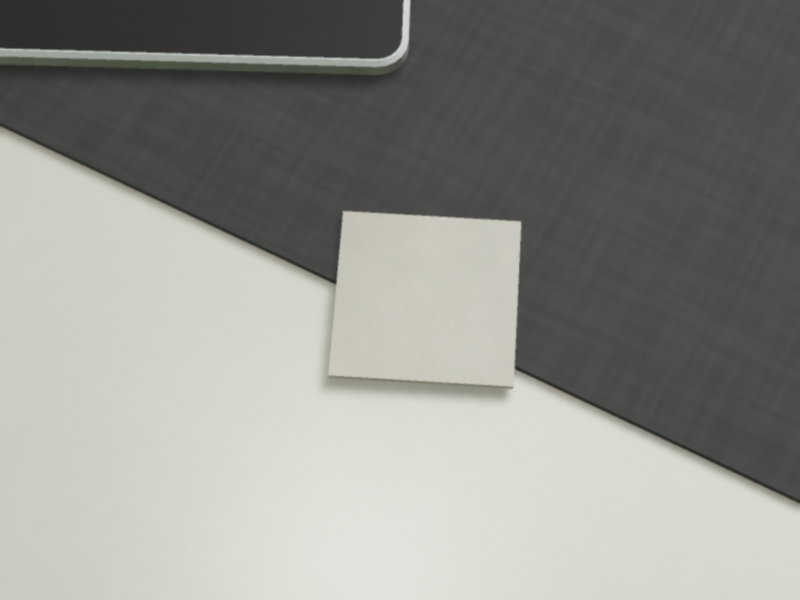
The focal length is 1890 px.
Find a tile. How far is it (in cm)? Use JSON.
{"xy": [426, 300], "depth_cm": 58.9}
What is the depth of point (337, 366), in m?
0.579
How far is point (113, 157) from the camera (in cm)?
61.3
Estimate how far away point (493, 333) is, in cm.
58.4
